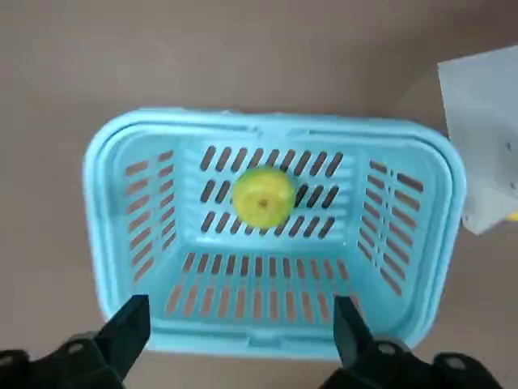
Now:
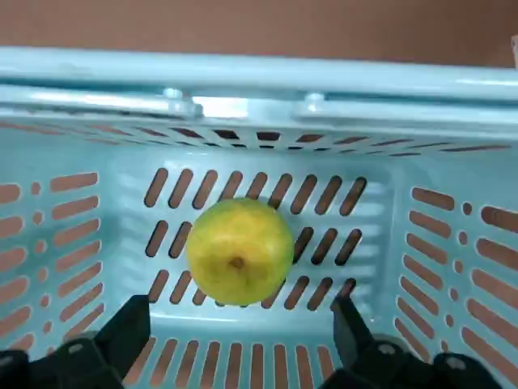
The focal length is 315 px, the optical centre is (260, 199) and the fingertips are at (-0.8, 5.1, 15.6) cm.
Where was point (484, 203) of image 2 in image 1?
[397, 170]
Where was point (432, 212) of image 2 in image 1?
[377, 175]
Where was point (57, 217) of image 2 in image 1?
[158, 178]
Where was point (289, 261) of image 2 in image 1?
[292, 205]
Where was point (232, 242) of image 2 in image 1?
[260, 192]
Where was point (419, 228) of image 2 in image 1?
[371, 184]
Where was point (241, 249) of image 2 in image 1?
[265, 196]
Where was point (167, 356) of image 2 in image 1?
[217, 264]
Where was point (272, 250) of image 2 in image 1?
[283, 197]
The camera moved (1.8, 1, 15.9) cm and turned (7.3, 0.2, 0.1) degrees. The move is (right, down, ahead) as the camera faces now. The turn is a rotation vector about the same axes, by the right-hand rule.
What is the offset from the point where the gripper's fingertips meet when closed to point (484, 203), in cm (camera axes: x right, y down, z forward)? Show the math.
Match in image 1: (397, 170)
Lens distortion: small
Without the rotation = (397, 170) rotated by (-7.3, -0.2, -0.1) degrees = (395, 210)
Disparity in x = 395 - 484 = -89 px
Pixels from centre = 395 - 260 = 135 px
Depth = (focal length * move right - pixels from centre * move ahead) / disparity = (315 * 1.8 - 135 * 15.9) / (-89) = (567 - 2146.5) / (-89) = -1579.5 / (-89) = 17.7 cm
Right of the camera = (x - centre x) * depth / focal length = (484 - 260) * 17.7 / 315 = 12.6 cm
Down from the camera = (y - centre y) * depth / focal length = (203 - 199) * 17.7 / 315 = 0.2 cm
From the fingertips = (right, down, depth) - fingertips = (12.6, 0.2, 17.7) - (-0.8, 5.1, 15.6) = (13.4, -4.9, 2.1) cm
Would closing now pinch that exact spot? no
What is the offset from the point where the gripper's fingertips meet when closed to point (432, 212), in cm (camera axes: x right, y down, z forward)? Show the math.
Match in image 1: (377, 175)
Lens distortion: small
Without the rotation = (377, 175) rotated by (-7.3, -0.2, -0.1) degrees = (376, 215)
Disparity in x = 376 - 432 = -56 px
Pixels from centre = 376 - 260 = 116 px
Depth = (focal length * move right - pixels from centre * move ahead) / disparity = (315 * 1.8 - 116 * 15.9) / (-56) = (567 - 1844.4) / (-56) = -1277.4 / (-56) = 22.8 cm
Right of the camera = (x - centre x) * depth / focal length = (432 - 260) * 22.8 / 315 = 12.4 cm
Down from the camera = (y - centre y) * depth / focal length = (212 - 199) * 22.8 / 315 = 0.9 cm
From the fingertips = (right, down, depth) - fingertips = (12.4, 0.9, 22.8) - (-0.8, 5.1, 15.6) = (13.2, -4.2, 7.2) cm
Would closing now pinch that exact spot? no
